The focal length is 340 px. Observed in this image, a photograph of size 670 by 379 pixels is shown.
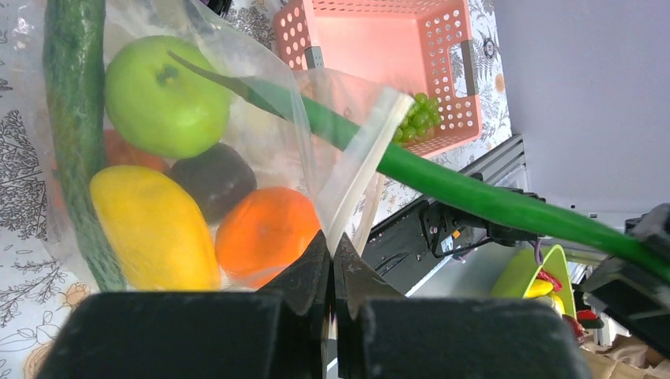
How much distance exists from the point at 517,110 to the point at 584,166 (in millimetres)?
186

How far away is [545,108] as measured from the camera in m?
0.738

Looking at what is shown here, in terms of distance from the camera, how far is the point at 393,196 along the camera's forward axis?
529 mm

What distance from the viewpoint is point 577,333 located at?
72.4 cm

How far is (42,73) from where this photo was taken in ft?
0.866

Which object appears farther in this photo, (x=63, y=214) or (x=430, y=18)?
(x=430, y=18)

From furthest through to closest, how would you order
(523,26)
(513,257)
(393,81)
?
1. (513,257)
2. (523,26)
3. (393,81)

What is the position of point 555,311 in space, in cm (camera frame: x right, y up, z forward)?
(2.2, -1.2, 3.4)

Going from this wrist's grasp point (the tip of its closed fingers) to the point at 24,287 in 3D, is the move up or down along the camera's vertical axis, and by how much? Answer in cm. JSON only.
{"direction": "down", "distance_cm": 5.6}

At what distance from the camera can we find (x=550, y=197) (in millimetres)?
810

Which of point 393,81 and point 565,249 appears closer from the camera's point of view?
point 393,81

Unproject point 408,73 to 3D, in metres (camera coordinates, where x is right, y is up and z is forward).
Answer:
(0.113, 0.190, 0.535)

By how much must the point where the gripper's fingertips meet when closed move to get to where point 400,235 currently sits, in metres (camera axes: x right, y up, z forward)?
(0.104, -0.049, 0.390)

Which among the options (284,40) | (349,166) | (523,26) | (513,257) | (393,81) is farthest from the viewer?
(513,257)

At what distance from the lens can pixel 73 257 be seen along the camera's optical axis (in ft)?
0.918

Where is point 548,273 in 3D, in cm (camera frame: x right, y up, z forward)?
(50.4, -19.1, 80.0)

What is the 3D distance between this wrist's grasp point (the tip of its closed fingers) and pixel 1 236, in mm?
276

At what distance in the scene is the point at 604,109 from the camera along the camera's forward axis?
66.2 centimetres

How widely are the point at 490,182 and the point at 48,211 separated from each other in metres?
0.709

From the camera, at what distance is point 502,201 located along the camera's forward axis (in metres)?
0.122

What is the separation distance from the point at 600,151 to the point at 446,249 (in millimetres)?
403

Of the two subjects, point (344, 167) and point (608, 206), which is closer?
point (344, 167)

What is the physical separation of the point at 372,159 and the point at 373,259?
394 millimetres

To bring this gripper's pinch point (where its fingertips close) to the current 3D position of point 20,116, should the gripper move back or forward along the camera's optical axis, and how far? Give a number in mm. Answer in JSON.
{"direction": "forward", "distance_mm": 111}

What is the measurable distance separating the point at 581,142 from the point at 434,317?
0.860 m

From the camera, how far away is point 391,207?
0.527 metres

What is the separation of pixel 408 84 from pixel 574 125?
42.7cm
